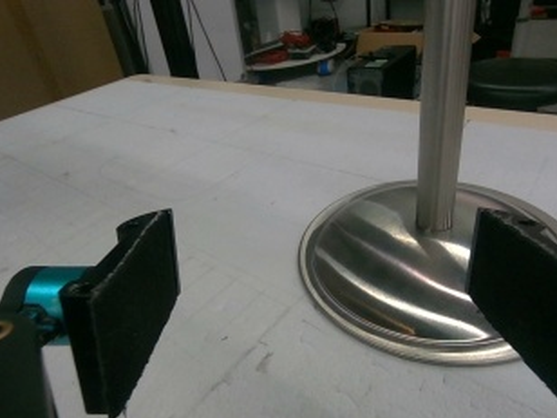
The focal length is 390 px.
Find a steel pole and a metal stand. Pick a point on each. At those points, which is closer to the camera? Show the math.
Steel pole: pixel (449, 26), depth ≈ 15.4 cm
Metal stand: pixel (387, 239), depth ≈ 22.0 cm
Comparison: 15.4 < 22.0
Answer: steel pole
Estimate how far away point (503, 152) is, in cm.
29.5
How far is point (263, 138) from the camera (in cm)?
38.3
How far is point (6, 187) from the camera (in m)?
0.374
